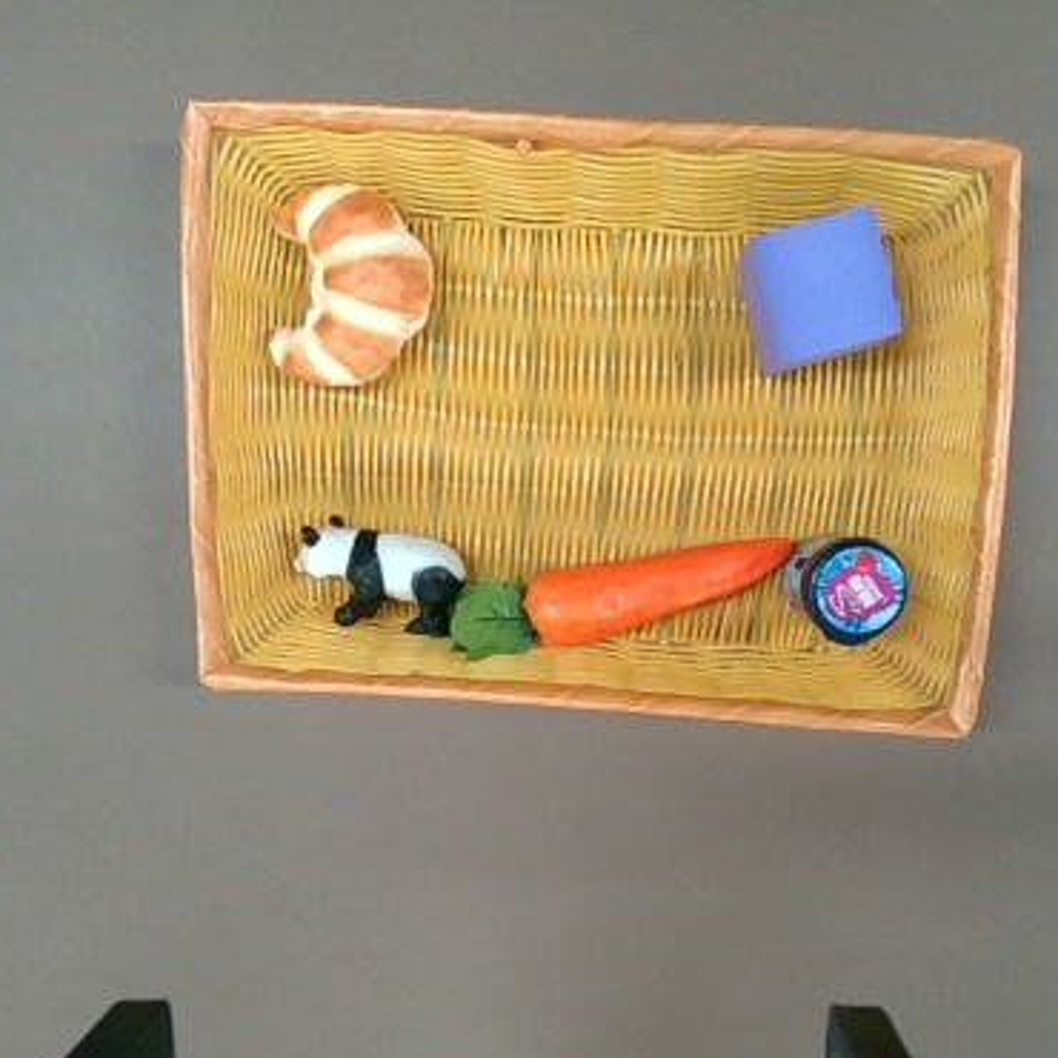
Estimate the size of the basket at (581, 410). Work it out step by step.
Physical span ≈ 39.8 cm
Edges: (186, 393), (1008, 439)
Apparent span = sqrt((1008 - 186)^2 + (439 - 393)^2) = 823 px
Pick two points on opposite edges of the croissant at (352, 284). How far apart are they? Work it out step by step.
Physical span ≈ 9.7 cm
Edges: (348, 385), (357, 185)
Apparent span = sqrt((357 - 348)^2 + (385 - 185)^2) = 200 px
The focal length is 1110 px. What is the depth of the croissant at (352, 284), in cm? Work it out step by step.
Distance from the camera = focal length * physical span / apparent span = 1110 * 9.7 / 200 = 53.8 cm
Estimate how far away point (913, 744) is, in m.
0.62
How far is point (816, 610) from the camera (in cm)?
52.1
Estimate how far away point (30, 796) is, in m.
0.64
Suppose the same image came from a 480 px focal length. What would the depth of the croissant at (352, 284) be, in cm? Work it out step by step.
Distance from the camera = focal length * physical span / apparent span = 480 * 9.7 / 200 = 23.3 cm
